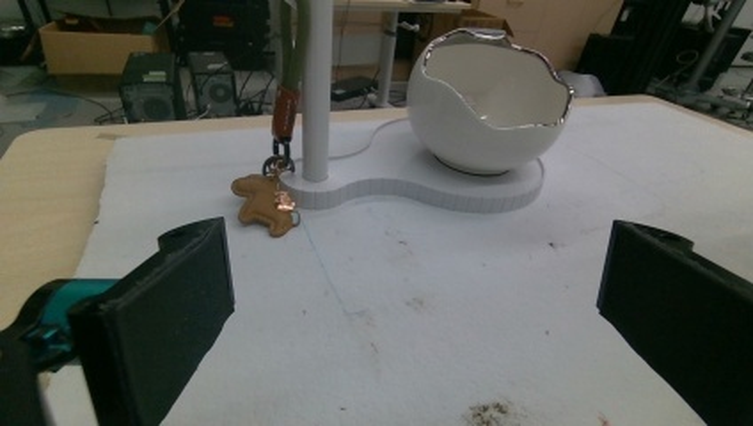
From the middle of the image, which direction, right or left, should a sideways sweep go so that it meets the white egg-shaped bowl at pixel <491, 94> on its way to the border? right
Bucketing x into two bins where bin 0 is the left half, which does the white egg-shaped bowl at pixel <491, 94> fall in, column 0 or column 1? column 1
